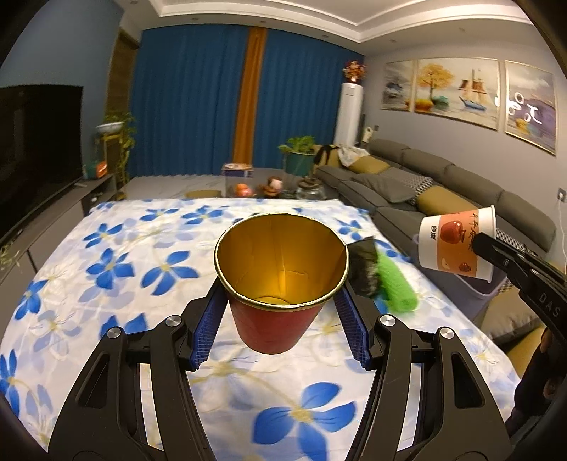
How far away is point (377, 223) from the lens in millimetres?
1559

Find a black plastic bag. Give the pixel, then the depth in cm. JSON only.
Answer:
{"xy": [363, 270], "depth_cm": 27.1}

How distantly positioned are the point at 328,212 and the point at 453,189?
176.4cm

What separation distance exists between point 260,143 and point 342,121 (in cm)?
131.6

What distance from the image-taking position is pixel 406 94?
210.0 centimetres

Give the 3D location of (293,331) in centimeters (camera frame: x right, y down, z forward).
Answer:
(0.6, 5.7, 10.6)

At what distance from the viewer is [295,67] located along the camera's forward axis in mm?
2640

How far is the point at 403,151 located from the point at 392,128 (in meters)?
0.597

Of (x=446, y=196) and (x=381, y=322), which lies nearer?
(x=381, y=322)

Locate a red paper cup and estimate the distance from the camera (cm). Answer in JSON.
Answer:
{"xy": [276, 319], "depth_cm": 9.0}

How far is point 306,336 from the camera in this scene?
0.782ft

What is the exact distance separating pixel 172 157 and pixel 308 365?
3283 millimetres

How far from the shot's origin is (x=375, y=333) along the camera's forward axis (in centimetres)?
7.0

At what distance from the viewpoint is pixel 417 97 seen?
1939 millimetres

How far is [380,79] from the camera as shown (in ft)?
8.249

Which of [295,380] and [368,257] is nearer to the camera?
[295,380]

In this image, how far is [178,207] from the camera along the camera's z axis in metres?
0.513

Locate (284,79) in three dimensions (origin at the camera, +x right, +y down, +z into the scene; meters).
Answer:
(0.042, -2.175, 2.700)

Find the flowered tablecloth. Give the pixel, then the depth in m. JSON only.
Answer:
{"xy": [124, 255], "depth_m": 0.311}

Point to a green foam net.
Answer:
(397, 284)

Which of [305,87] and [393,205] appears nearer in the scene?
[393,205]
